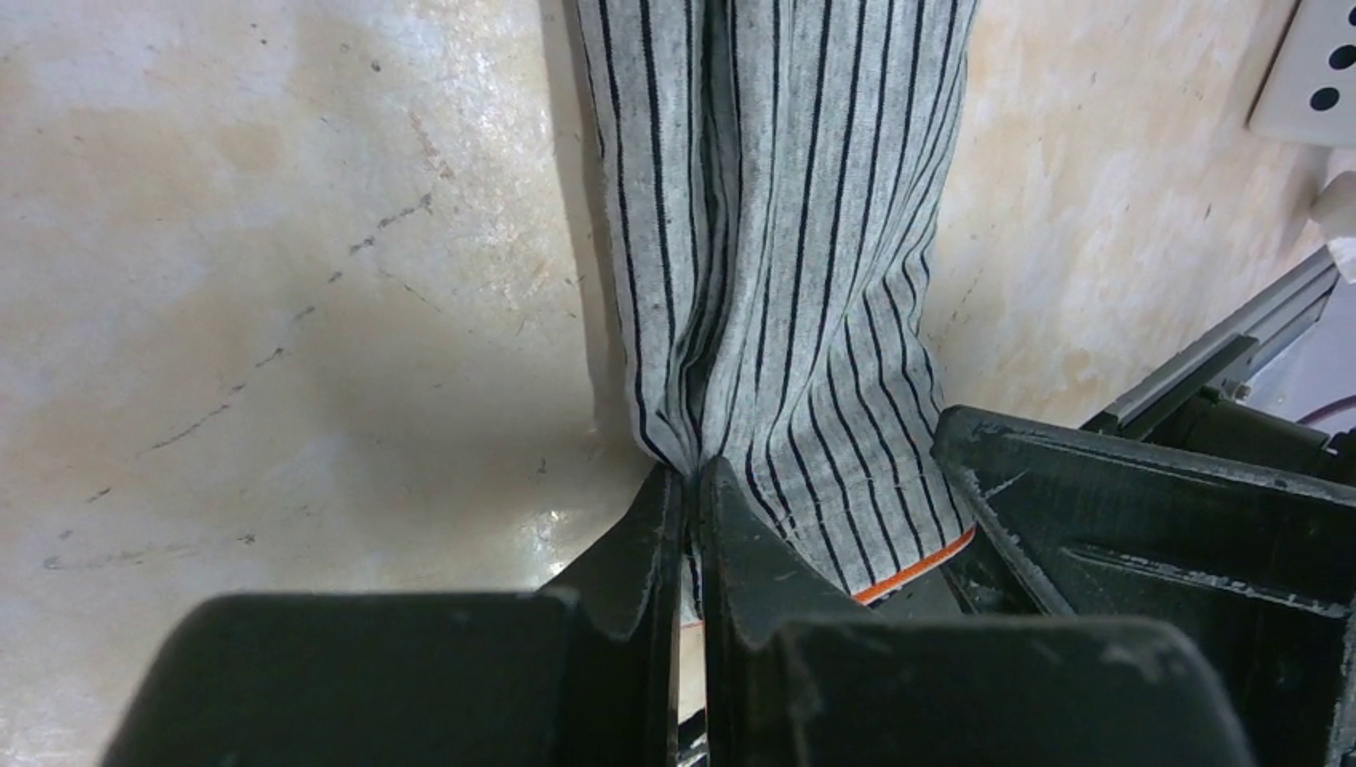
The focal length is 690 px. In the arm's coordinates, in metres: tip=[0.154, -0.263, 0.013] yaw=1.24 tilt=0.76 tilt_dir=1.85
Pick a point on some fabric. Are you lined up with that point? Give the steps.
Fabric: pixel (779, 103)
Spot straight below the gripper: (689, 473)
Offset right in the picture ≈ 0.014 m
Offset up in the picture ≈ 0.073 m
Picture right, in the arm's axes = (cos(yaw), sin(yaw)) = (cos(1.24), sin(1.24)) = (0.325, 0.946)
Picture up, in the arm's axes = (-sin(yaw), cos(yaw)) = (-0.946, 0.325)
Move = offset right × picture right + offset up × picture up = 0.014 × (0.325, 0.946) + 0.073 × (-0.946, 0.325) = (-0.065, 0.037) m
Target = tip + move = (0.154, -0.263) + (-0.065, 0.037) = (0.089, -0.226) m
Length of the move = √((-0.065)² + 0.037²) = 0.075 m
Lined up (within 0.02 m)? 0.075 ≥ 0.02, so no
